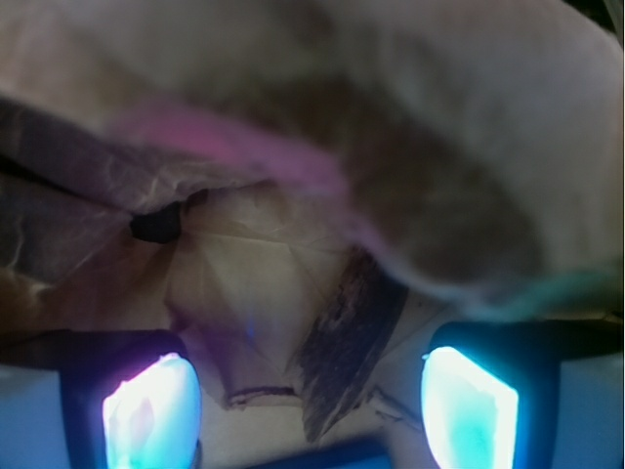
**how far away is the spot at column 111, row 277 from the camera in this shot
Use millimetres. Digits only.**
109

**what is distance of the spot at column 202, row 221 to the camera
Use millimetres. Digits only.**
112

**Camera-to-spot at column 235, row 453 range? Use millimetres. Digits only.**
103

